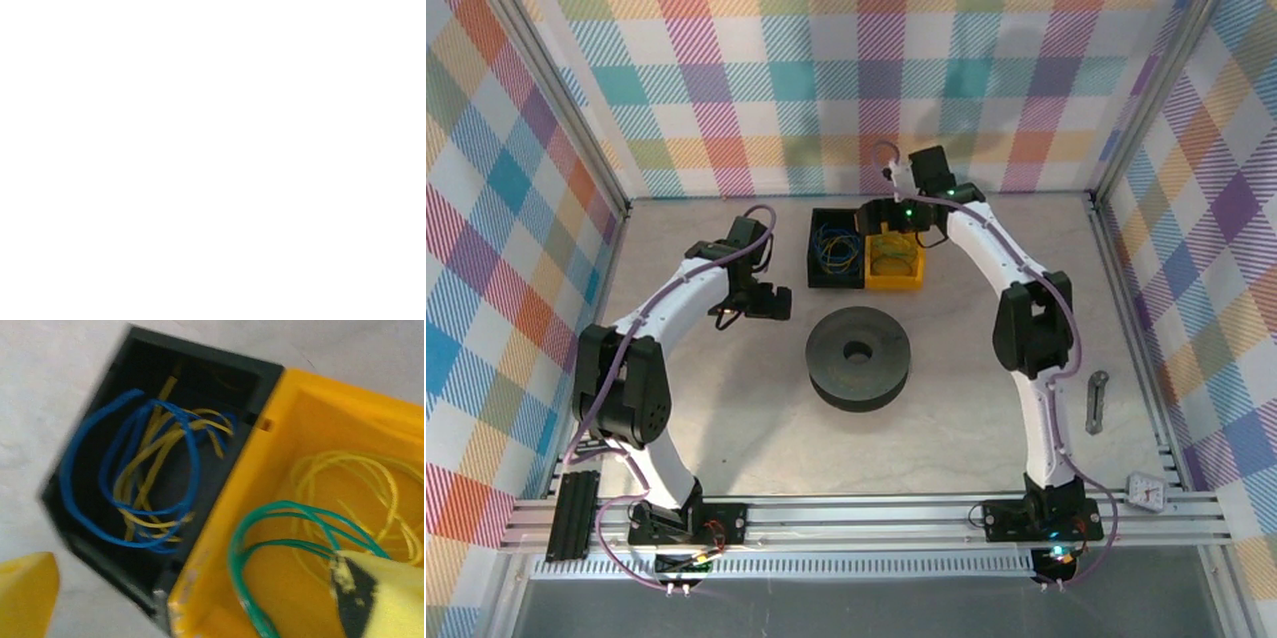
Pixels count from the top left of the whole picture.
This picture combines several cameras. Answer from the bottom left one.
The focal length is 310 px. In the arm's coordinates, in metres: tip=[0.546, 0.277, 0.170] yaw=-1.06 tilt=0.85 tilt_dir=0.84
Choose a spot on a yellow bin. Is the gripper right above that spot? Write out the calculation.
Yellow bin: pixel (350, 399)
Spot straight below the gripper: (262, 560)
Gap right in the image ≈ 0.061 m
Gap up in the image ≈ 0.076 m
Image right, in the arm's axes = (cos(yaw), sin(yaw)) = (cos(-1.06), sin(-1.06)) = (0.489, -0.872)
Image up, in the arm's axes = (-sin(yaw), cos(yaw)) = (0.872, 0.489)
Move = gap right × image right + gap up × image up = 0.061 × (0.489, -0.872) + 0.076 × (0.872, 0.489) = (0.096, -0.016) m
New position = tip + move = (0.546, 0.277) + (0.096, -0.016) = (0.642, 0.261) m
Length of the move = √(0.096² + (-0.016)²) = 0.097 m
Lined up (within 0.02 m)? 0.097 ≥ 0.02, so no
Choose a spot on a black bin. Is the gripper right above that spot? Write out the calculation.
Black bin: pixel (201, 359)
Spot straight below the gripper: (262, 560)
Gap right in the image ≈ -0.017 m
Gap up in the image ≈ 0.119 m
Image right, in the arm's axes = (cos(yaw), sin(yaw)) = (cos(-1.06), sin(-1.06)) = (0.489, -0.872)
Image up, in the arm's axes = (-sin(yaw), cos(yaw)) = (0.872, 0.489)
Move = gap right × image right + gap up × image up = -0.017 × (0.489, -0.872) + 0.119 × (0.872, 0.489) = (0.095, 0.073) m
New position = tip + move = (0.546, 0.277) + (0.095, 0.073) = (0.641, 0.350) m
Length of the move = √(0.095² + 0.073²) = 0.120 m
Lined up (within 0.02 m)? 0.120 ≥ 0.02, so no
